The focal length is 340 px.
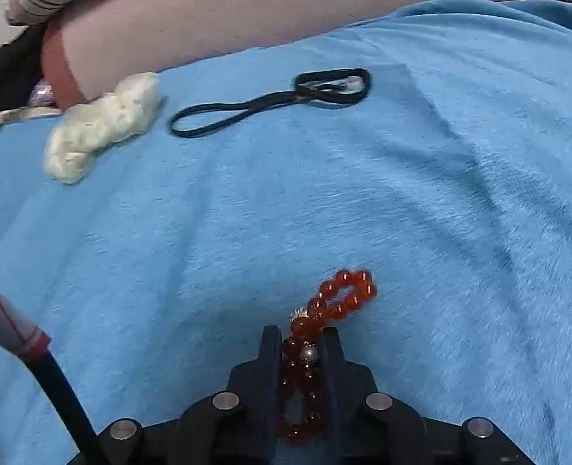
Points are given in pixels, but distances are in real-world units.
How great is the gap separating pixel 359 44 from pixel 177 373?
311mm

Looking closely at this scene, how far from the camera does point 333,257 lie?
0.14m

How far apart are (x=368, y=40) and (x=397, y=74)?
0.11m

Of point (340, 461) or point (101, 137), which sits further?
point (101, 137)

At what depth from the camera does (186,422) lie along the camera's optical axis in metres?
0.07

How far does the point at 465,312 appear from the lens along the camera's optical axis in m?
0.11

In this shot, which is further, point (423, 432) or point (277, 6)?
point (277, 6)

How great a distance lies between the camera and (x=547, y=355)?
0.291 ft

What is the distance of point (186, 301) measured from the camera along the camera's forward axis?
0.491 feet

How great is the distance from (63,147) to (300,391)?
28.9 cm

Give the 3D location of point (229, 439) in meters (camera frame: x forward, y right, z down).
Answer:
(0.066, -0.013, 0.047)

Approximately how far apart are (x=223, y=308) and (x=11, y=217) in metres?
0.29

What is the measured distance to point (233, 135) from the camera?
22.3 cm

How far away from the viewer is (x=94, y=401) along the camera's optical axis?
126 mm

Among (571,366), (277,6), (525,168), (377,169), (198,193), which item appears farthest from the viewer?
(277,6)

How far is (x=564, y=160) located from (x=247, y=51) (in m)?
0.35

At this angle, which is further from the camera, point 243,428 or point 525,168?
point 525,168

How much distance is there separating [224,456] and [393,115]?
0.20m

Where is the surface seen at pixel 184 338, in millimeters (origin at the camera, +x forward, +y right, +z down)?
(138, -45, 46)

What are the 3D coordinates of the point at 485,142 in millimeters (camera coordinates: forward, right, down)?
(146, 102, -48)

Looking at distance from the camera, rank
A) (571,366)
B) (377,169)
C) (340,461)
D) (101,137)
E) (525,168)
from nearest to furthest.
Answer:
(340,461) → (571,366) → (525,168) → (377,169) → (101,137)

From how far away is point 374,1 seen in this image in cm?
33.9

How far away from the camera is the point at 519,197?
0.402 ft
